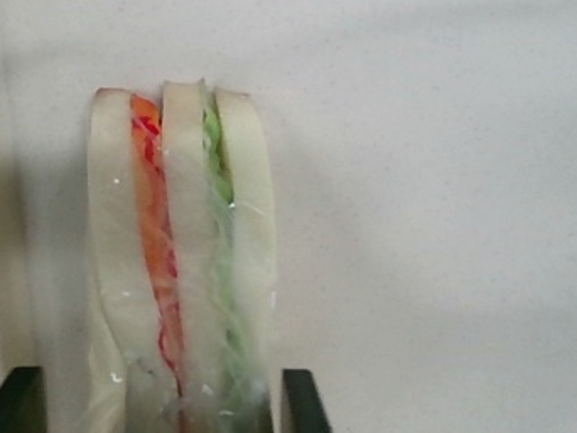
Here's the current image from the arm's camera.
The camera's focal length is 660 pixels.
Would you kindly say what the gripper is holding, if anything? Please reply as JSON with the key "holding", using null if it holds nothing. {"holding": null}
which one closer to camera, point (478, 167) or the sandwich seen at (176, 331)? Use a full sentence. Between point (478, 167) and the sandwich seen at (176, 331), the one more in the foreground is the sandwich seen at (176, 331).
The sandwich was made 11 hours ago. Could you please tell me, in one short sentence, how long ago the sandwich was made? The sandwich was made 11 hours ago.
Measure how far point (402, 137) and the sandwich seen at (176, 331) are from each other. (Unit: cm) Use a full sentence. Measured in 3D, the distance from point (402, 137) to the sandwich seen at (176, 331) is 9.4 cm.
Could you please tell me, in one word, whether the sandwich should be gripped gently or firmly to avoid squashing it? Gently
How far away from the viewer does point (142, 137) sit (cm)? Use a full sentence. Looking through the camera, point (142, 137) is about 17.1 cm away.
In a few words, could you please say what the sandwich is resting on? On a white surface
